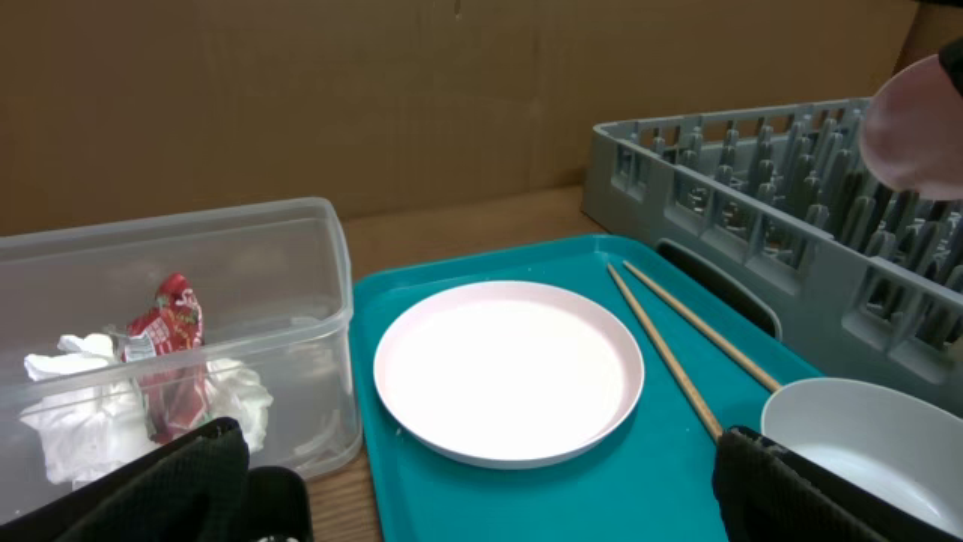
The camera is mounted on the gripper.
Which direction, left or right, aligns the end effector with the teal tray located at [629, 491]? Right, judging by the image.
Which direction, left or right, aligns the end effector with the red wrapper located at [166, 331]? Left, judging by the image.
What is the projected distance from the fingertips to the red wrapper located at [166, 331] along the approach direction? The red wrapper located at [166, 331] is 0.208 metres ahead.
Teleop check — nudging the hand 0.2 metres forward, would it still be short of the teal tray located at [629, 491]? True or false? false
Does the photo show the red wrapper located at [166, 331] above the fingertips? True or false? True.
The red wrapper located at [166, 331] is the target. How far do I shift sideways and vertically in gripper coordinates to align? To line the gripper up with the red wrapper located at [166, 331] in its own frame, it should move 0.217 metres left and 0.111 metres down.
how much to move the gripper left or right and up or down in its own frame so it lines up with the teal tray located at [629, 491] To line the gripper up with the teal tray located at [629, 491] in its own frame, it should move 0.083 metres right and 0.160 metres down.
